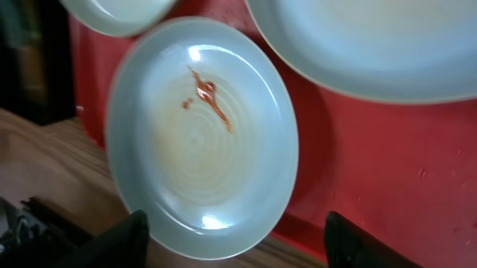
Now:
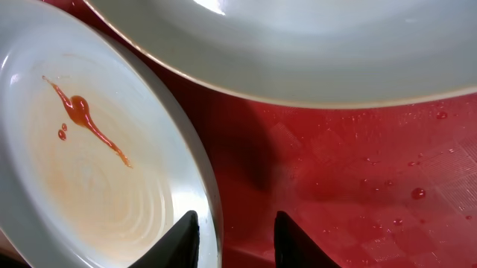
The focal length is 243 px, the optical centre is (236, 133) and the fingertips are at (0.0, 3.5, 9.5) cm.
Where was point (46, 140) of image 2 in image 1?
[170, 106]
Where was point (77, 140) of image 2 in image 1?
[196, 110]
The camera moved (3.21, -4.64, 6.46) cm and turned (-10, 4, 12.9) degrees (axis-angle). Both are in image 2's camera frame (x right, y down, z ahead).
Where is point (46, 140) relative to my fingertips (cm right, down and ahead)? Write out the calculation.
Match in image 1: (170, 106)
Lens distortion: small
Without the rotation = (170, 106) rotated by (10, -4, -12.9) degrees = (140, 80)
Disparity in x = 140 − 46 = 94 px
Pixels from centre = 140 − 236 = -96 px
Depth = (focal length × move right − pixels from centre × move ahead) ÷ disparity = (243 × 3.21 − (-96) × 6.46) ÷ 94 = (780.03 − (-620.16)) ÷ 94 = 1400.19 ÷ 94 = 14.9 cm
Right of the camera ≈ -11.8 cm
Down from the camera ≈ 0.5 cm
Offset = (right, down, depth) − fingertips = (-11.8, 0.5, 14.9) − (0.0, 3.5, 9.5) = (-11.8, -3.0, 5.4) cm
If I closed now, would that point be between the fingertips? no
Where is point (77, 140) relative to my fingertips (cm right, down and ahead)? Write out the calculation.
Match in image 1: (196, 110)
Lens distortion: small
Without the rotation = (196, 110) rotated by (10, -4, -12.9) degrees = (168, 78)
Disparity in x = 168 − 77 = 91 px
Pixels from centre = 168 − 236 = -68 px
Depth = (focal length × move right − pixels from centre × move ahead) ÷ disparity = (243 × 3.21 − (-68) × 6.46) ÷ 91 = (780.03 − (-439.28)) ÷ 91 = 1219.31 ÷ 91 = 13.4 cm
Right of the camera = (x − centre x) × depth ÷ focal length = (77 − 236) × 13.4 ÷ 243 = -8.8 cm
Down from the camera = (y − centre y) × depth ÷ focal length = (140 − 133) × 13.4 ÷ 243 = 0.4 cm
Offset = (right, down, depth) − fingertips = (-8.8, 0.4, 13.4) − (0.0, 3.5, 9.5) = (-8.8, -3.1, 3.9) cm
If I closed now, would that point be between the fingertips? no
